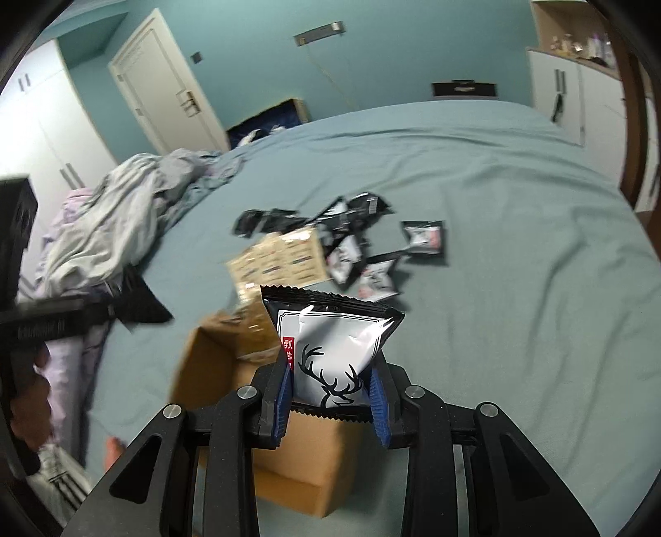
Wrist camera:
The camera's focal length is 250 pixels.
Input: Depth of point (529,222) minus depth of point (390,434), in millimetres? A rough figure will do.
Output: roughly 211 mm
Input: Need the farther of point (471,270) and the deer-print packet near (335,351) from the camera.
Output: point (471,270)
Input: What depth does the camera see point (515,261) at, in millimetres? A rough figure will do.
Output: roughly 251 mm
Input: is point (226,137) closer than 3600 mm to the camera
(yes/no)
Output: yes
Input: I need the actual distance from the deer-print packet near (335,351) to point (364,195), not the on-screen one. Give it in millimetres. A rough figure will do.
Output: roughly 328 mm
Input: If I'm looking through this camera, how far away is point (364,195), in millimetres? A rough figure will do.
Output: roughly 379 mm
